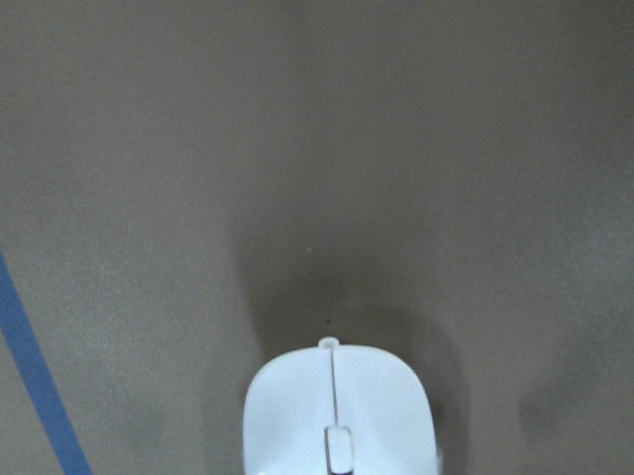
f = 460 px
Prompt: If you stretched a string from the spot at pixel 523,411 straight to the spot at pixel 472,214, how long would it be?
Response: 7.2 centimetres

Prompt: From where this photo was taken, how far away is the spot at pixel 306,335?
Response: 14.7 centimetres

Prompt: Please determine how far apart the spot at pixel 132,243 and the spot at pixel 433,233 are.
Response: 9.0 centimetres

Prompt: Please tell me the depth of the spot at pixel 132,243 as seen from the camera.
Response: 13.8 centimetres

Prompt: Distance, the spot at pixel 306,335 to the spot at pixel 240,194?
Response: 5.0 centimetres

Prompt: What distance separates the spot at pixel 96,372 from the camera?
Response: 15.2 centimetres

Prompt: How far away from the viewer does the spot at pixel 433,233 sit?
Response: 13.7 centimetres

